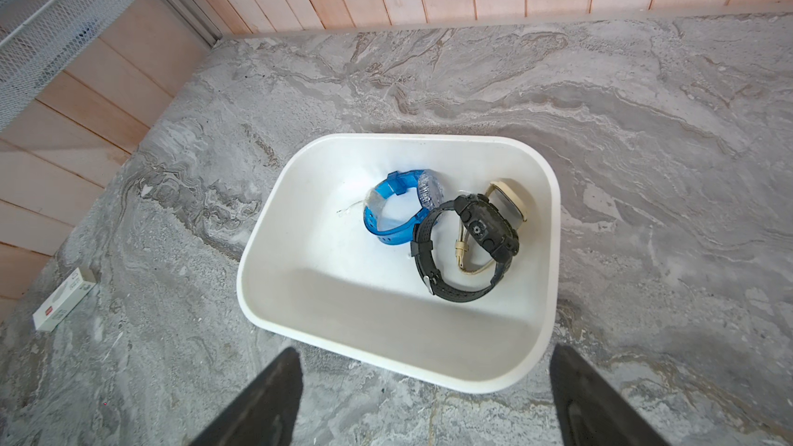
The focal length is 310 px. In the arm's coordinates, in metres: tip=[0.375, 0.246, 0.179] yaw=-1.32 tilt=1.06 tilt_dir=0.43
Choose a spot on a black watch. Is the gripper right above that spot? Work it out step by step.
Black watch: at (492, 232)
Spot straight below the gripper: (483, 382)
Error right in the image ≈ 0.013 m
Error up in the image ≈ 0.086 m
Image right, in the arm's axes = (cos(yaw), sin(yaw)) = (cos(-1.32), sin(-1.32)) = (0.248, -0.969)
Image up, in the arm's axes = (-sin(yaw), cos(yaw)) = (0.969, 0.248)
Move = error right · image right + error up · image up = 0.013 · (0.248, -0.969) + 0.086 · (0.969, 0.248) = (0.087, 0.009) m
Goal = tip + move = (0.375, 0.246) + (0.087, 0.009) = (0.462, 0.255) m
Length of the move = √(0.087² + 0.009²) = 0.087 m
Lined up (within 0.02 m)? 0.087 ≥ 0.02, so no
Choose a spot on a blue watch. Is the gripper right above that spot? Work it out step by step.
Blue watch: at (396, 184)
Spot straight below the gripper: (483, 382)
Error right in the image ≈ -0.078 m
Error up in the image ≈ 0.159 m
Image right, in the arm's axes = (cos(yaw), sin(yaw)) = (cos(-1.32), sin(-1.32)) = (0.248, -0.969)
Image up, in the arm's axes = (-sin(yaw), cos(yaw)) = (0.969, 0.248)
Move = error right · image right + error up · image up = -0.078 · (0.248, -0.969) + 0.159 · (0.969, 0.248) = (0.135, 0.115) m
Goal = tip + move = (0.375, 0.246) + (0.135, 0.115) = (0.510, 0.361) m
Length of the move = √(0.135² + 0.115²) = 0.177 m
Lined up (within 0.02 m)? 0.177 ≥ 0.02, so no
